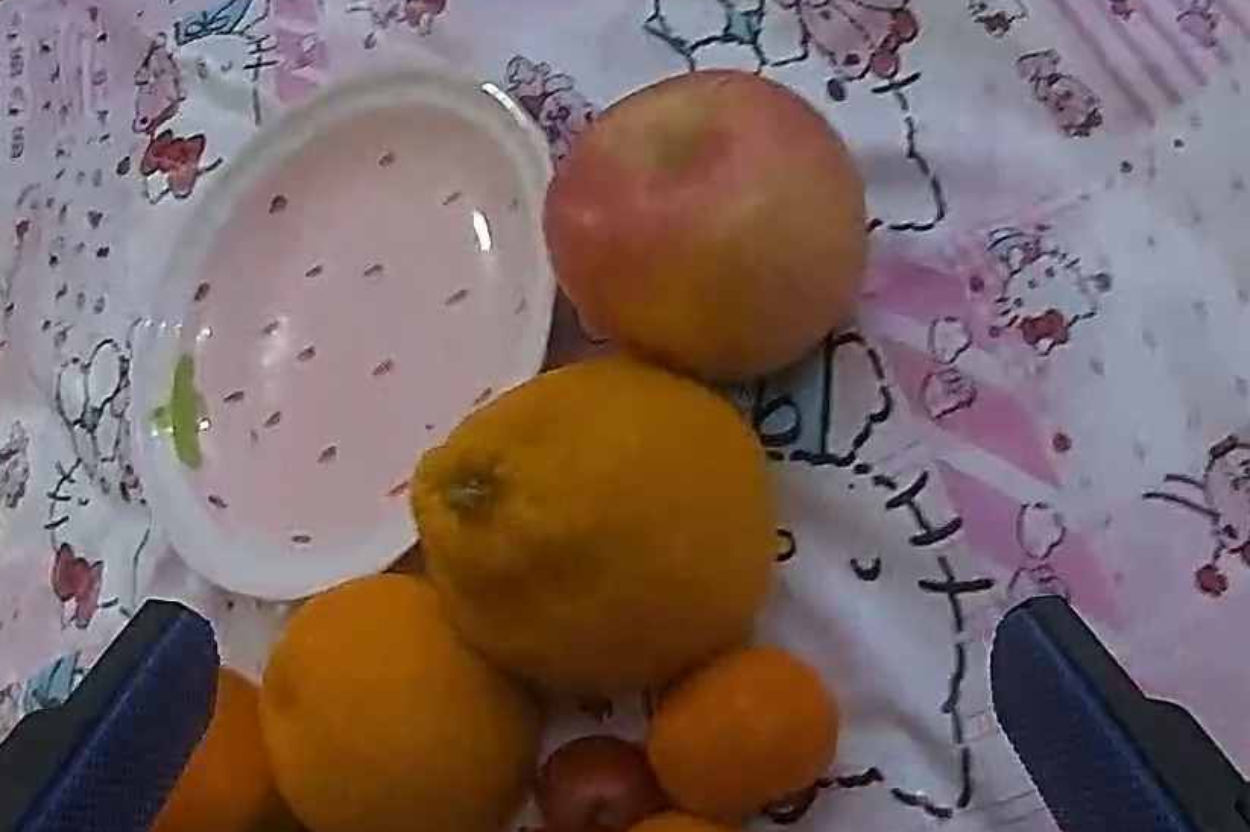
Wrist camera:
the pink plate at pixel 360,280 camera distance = 34.6 cm
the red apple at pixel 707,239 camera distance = 21.3 cm
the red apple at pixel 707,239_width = 7.7 cm
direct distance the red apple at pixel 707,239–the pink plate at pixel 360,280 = 17.7 cm
